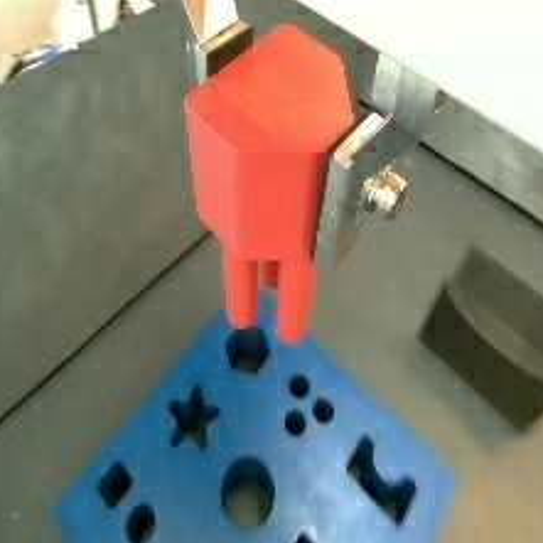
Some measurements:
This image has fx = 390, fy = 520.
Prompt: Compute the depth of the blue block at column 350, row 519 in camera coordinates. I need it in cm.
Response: Estimated at 29.6 cm.

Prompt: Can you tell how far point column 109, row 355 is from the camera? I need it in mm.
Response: 408 mm from the camera.

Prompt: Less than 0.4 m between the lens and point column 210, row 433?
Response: yep

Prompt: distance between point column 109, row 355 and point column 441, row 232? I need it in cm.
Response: That's roughly 42.7 cm.

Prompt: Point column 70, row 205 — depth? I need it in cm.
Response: 39.6 cm from the camera.

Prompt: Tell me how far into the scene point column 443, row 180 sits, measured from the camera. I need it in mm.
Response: Maybe 568 mm.

